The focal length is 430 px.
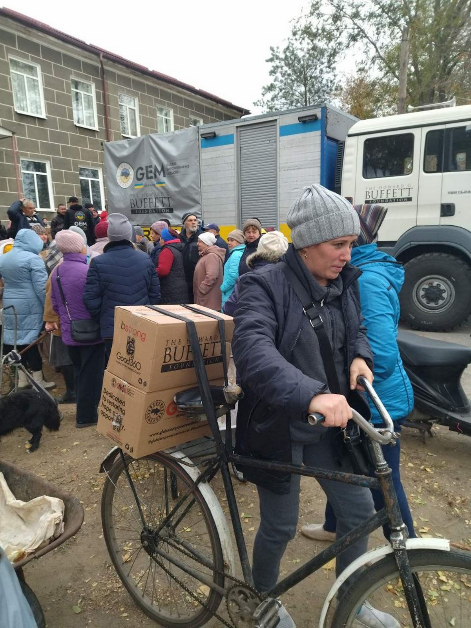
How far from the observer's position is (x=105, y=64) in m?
15.8

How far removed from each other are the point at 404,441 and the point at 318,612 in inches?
72.6

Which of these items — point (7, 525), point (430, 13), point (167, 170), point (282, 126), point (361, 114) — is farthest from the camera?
point (361, 114)

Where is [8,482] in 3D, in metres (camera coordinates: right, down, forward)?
(-1.12, 0.83, 2.13)

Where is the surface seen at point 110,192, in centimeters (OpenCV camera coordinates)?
(-298, -289, 1032)

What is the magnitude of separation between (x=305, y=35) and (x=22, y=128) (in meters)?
12.6

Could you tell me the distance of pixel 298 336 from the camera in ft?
5.09

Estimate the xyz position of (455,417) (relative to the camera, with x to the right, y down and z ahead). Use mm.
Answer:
(1523, 719, 2994)

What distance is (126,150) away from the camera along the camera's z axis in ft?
31.8

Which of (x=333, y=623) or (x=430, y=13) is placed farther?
(x=430, y=13)

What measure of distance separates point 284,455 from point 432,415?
1.94m

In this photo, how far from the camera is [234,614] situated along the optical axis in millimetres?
1702

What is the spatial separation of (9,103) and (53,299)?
12.1m

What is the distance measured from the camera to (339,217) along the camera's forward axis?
1582mm

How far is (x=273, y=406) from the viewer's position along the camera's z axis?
59.1 inches

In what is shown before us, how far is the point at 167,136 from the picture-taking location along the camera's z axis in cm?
873

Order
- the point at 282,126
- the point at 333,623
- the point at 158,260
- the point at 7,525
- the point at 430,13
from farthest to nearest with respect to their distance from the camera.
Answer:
the point at 430,13 → the point at 282,126 → the point at 158,260 → the point at 7,525 → the point at 333,623

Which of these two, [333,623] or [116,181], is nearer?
[333,623]

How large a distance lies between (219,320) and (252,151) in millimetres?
6388

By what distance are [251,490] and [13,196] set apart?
13646 millimetres

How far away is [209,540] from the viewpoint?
6.00ft

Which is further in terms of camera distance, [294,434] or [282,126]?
[282,126]

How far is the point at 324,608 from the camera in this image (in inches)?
58.7
